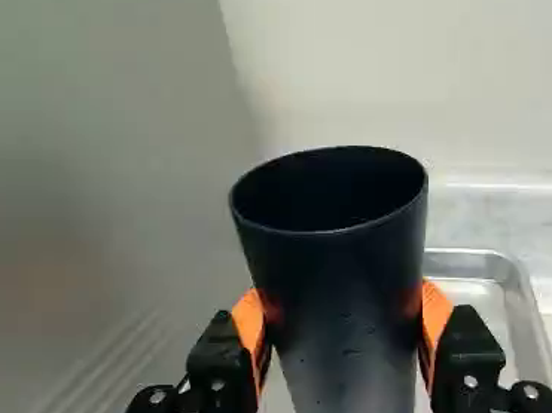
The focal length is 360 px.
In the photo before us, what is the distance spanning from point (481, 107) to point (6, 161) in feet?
1.018

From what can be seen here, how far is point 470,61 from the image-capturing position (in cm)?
27.2

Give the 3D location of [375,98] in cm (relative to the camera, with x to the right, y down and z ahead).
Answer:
(9.1, -9.8, 32.1)

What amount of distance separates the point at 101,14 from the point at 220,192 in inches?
5.10

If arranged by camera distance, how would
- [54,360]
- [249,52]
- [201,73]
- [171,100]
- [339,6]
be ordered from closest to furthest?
[54,360], [171,100], [201,73], [339,6], [249,52]

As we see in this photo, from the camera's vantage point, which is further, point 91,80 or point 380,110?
point 380,110

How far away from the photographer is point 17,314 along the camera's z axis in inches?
6.65

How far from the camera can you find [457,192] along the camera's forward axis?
0.297 metres

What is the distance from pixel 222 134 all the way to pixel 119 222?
10.8 cm

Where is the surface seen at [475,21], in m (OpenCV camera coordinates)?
(0.152, -0.143, 0.260)

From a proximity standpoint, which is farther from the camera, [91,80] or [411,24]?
[411,24]

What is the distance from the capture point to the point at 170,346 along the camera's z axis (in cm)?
24.4

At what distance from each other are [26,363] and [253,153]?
21.0 centimetres

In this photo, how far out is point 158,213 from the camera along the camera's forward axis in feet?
0.772

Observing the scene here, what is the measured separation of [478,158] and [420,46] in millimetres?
109

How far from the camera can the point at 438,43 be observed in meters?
0.279

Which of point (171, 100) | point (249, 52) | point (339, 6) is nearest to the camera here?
point (171, 100)

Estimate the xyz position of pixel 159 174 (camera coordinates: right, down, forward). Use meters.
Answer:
(-0.069, -0.018, 0.236)

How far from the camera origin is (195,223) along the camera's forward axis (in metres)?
0.264

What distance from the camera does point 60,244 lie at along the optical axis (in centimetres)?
18.5

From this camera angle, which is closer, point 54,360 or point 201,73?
point 54,360

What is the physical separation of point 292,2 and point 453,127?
175 millimetres

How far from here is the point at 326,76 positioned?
0.333 m
